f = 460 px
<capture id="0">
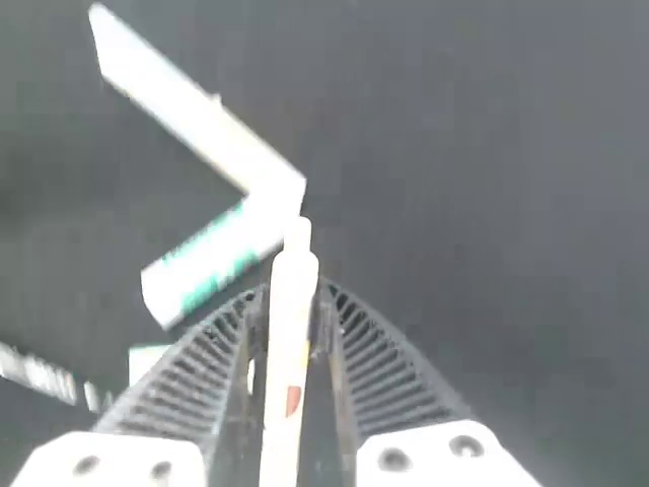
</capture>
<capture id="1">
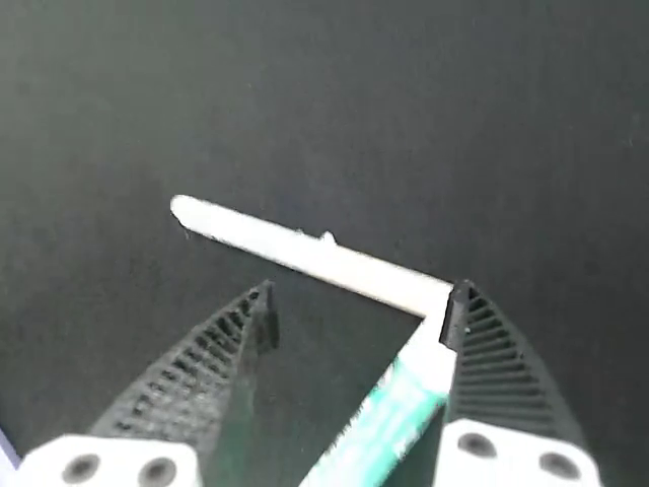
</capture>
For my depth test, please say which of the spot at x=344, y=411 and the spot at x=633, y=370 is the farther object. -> the spot at x=344, y=411
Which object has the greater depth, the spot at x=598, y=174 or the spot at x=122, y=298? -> the spot at x=122, y=298
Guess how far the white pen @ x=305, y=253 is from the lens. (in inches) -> 7.8 inches
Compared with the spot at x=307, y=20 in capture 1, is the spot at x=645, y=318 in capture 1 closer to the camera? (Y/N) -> Y
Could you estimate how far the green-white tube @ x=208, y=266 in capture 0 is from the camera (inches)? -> 9.4 inches
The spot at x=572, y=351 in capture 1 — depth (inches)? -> 6.2 inches
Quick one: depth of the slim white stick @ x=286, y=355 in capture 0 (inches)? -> 5.0 inches
